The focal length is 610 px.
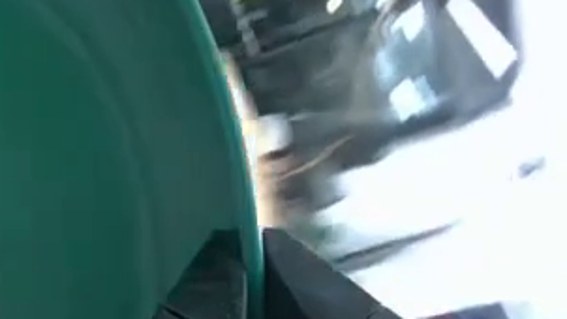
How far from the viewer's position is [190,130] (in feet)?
0.412

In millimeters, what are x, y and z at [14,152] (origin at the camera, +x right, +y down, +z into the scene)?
(-65, -2, 141)

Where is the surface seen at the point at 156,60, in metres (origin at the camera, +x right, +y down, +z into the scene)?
(-0.027, -0.021, 0.128)

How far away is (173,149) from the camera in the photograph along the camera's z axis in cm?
12.9

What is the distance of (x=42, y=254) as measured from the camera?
0.137m

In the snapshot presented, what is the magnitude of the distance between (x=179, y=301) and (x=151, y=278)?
60 millimetres

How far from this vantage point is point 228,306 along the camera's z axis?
75 millimetres

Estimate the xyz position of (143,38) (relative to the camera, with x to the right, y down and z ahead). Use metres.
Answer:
(-0.030, -0.026, 0.128)

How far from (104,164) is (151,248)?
22 mm

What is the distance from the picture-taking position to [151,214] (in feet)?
0.437

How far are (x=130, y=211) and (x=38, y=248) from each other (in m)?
0.025

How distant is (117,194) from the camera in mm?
135

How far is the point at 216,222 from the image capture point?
0.124m

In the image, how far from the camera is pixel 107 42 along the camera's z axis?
13.4 centimetres

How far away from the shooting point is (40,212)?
0.138 metres
